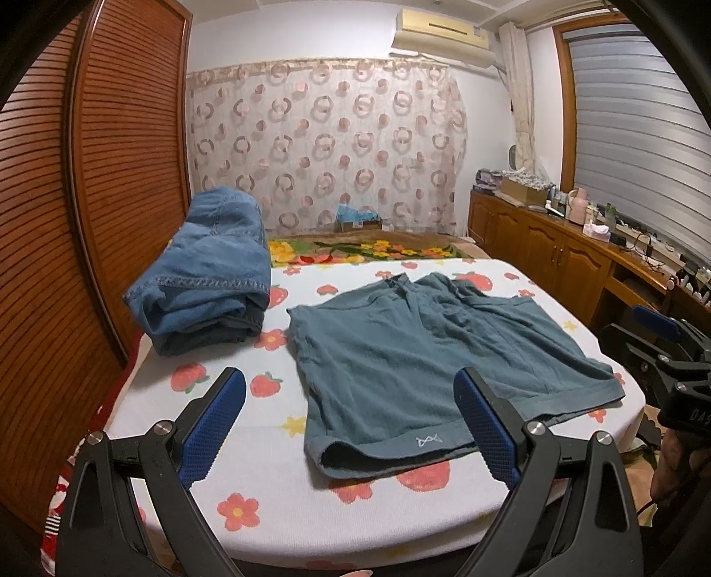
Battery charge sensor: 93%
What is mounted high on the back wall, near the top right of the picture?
It is an air conditioner.
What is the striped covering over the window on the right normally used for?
Blocking light and giving privacy
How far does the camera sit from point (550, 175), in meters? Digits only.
1.52
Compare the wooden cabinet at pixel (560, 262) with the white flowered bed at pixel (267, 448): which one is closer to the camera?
white flowered bed
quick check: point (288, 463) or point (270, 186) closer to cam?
point (288, 463)
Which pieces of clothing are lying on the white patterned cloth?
Folded blue jeans and a teal garment
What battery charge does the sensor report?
93%
